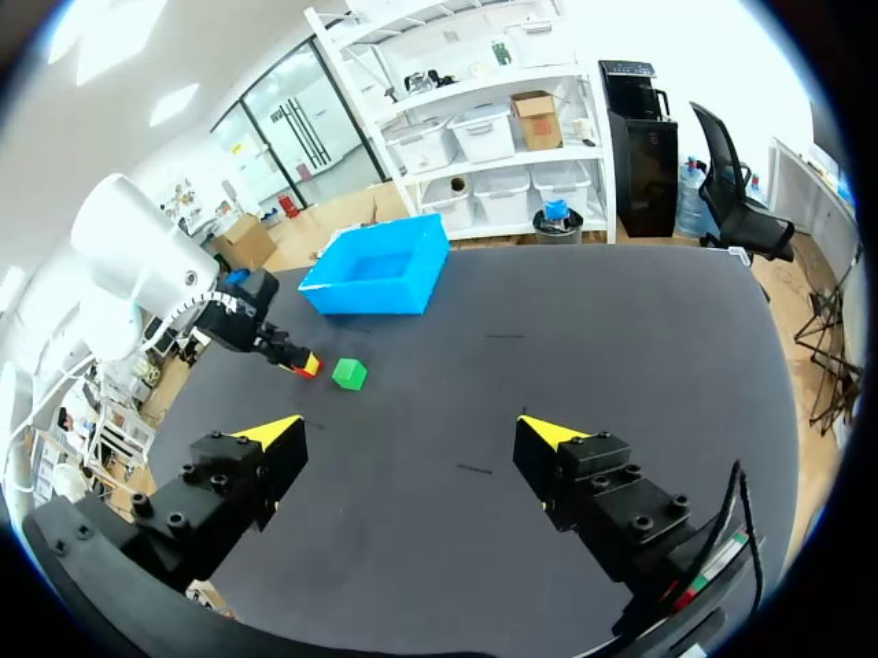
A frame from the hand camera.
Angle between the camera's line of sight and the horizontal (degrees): 45
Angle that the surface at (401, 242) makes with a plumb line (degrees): 5
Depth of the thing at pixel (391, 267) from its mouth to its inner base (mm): 68
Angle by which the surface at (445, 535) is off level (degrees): 0
